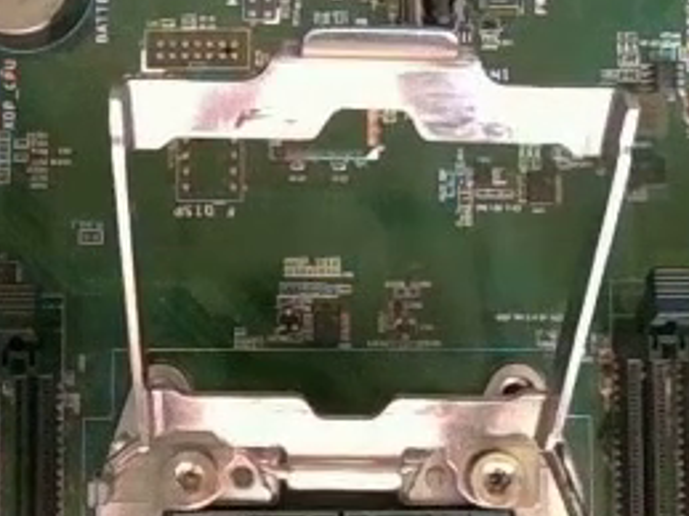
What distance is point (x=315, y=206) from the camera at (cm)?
16.9 cm
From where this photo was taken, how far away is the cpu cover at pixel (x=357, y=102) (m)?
0.123 m
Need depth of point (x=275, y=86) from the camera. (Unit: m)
0.120 m
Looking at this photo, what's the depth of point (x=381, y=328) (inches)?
6.6 in
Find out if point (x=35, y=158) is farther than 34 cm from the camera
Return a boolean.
false
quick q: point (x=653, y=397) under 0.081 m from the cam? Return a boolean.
false
